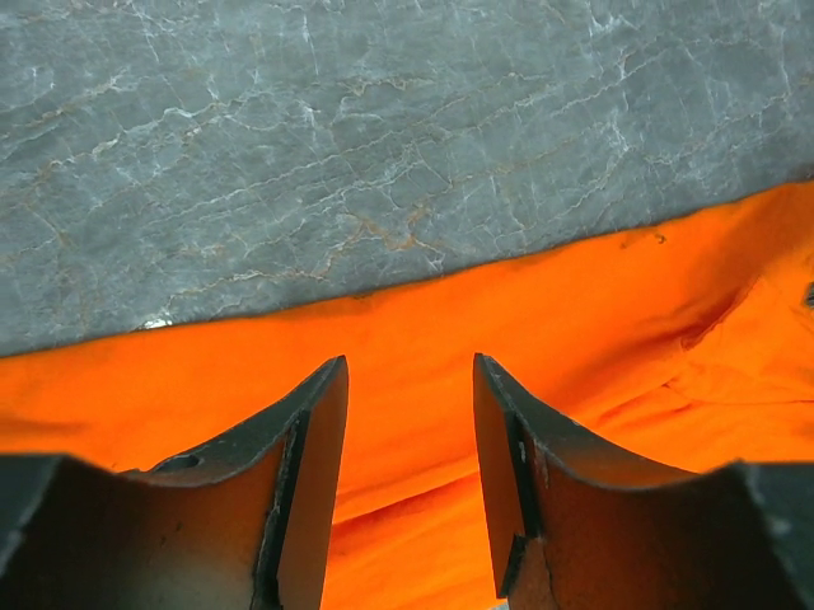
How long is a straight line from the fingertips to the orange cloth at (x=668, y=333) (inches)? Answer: 8.7
